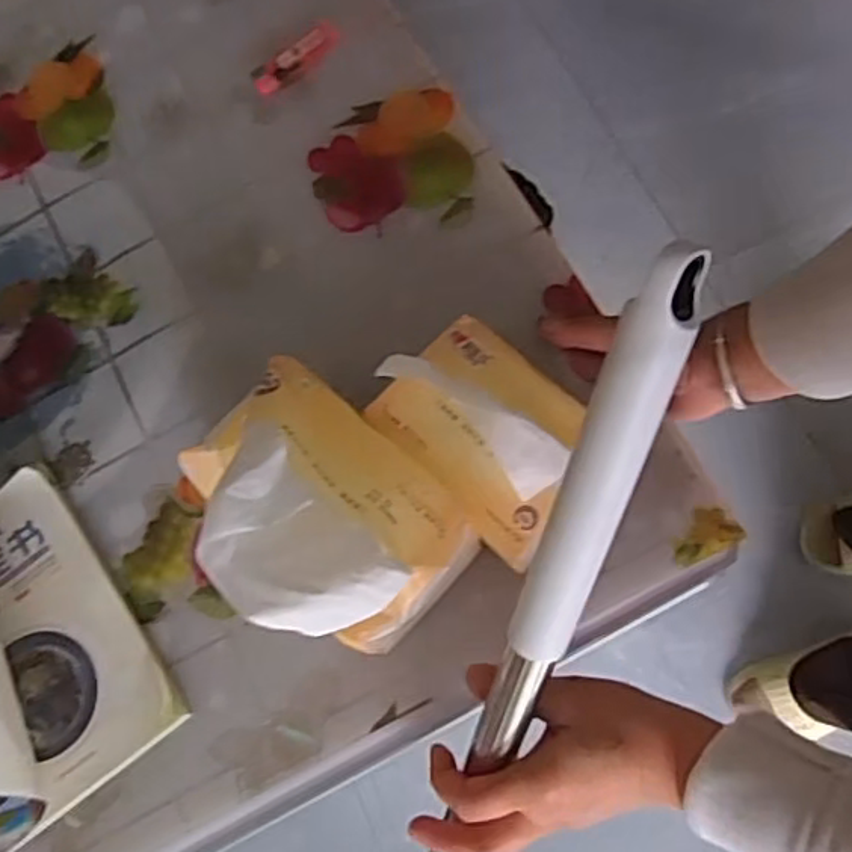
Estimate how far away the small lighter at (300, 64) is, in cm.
66.7
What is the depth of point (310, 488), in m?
0.415
